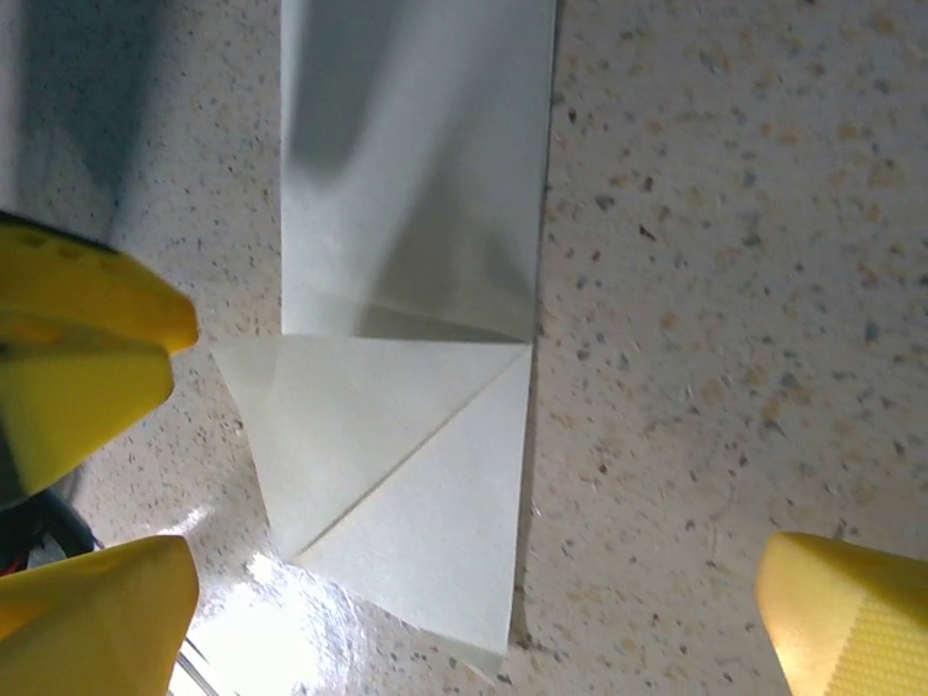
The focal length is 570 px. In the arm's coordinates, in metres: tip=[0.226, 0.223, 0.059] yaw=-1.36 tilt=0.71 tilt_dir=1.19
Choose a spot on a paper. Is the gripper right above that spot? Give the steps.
Paper: pixel (421, 450)
Where the gripper would land: (599, 482)
Offset right in the picture ≈ -0.055 m
Offset up in the picture ≈ 0.000 m
Picture right, in the arm's axes = (cos(yaw), sin(yaw)) = (cos(-1.36), sin(-1.36)) = (0.209, -0.978)
Picture up, in the arm's axes = (-sin(yaw), cos(yaw)) = (0.978, 0.209)
Move = offset right × picture right + offset up × picture up = -0.055 × (0.209, -0.978) + 0.000 × (0.978, 0.209) = (-0.011, 0.054) m
Target = tip + move = (0.226, 0.223) + (-0.011, 0.054) = (0.215, 0.277) m
Length of the move = √((-0.011)² + 0.054²) = 0.055 m
Lined up (within 0.02 m)? 0.055 ≥ 0.02, so no
